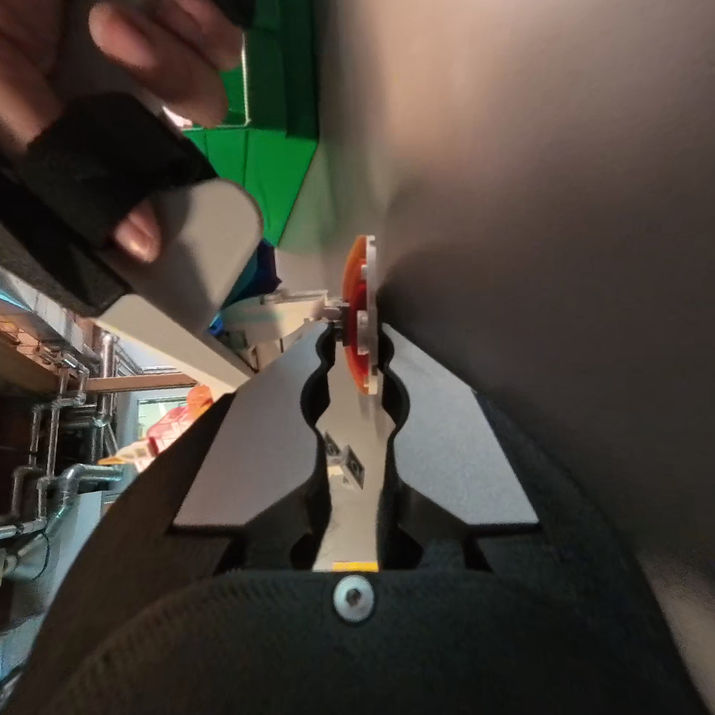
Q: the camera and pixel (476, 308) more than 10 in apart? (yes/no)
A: No
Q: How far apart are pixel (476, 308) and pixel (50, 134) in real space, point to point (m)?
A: 0.113 m
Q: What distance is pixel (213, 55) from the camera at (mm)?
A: 114 mm
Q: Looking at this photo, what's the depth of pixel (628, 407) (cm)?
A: 6.4 cm
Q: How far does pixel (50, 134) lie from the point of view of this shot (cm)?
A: 8.0 cm
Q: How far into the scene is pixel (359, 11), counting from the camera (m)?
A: 0.175 m
